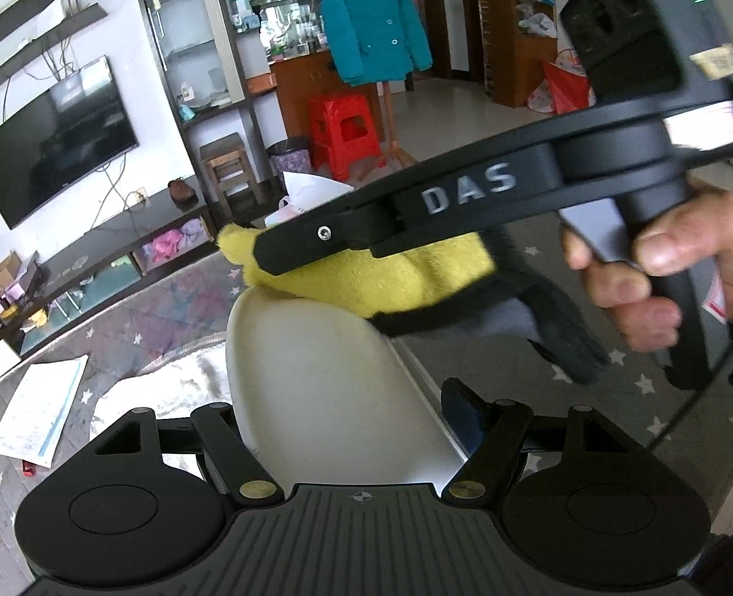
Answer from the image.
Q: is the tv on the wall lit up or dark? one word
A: dark
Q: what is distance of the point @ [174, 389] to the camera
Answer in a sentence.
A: The depth of the point @ [174, 389] is 36 centimeters.
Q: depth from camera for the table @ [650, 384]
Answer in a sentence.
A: The camera is separated from the table @ [650, 384] by 27 centimeters.
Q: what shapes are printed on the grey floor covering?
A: small white stars
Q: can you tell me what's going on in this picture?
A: a hand holds a black gripper device near a yellow and dark grey cloth item draped over a smooth off-white object, with a living room full of shelves, a tv and a teal jacket behind.
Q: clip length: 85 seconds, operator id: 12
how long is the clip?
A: 85 seconds
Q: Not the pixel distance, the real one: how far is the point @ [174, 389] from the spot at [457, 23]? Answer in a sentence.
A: Between the point @ [174, 389] and the spot at [457, 23], the distance is 527 centimeters.
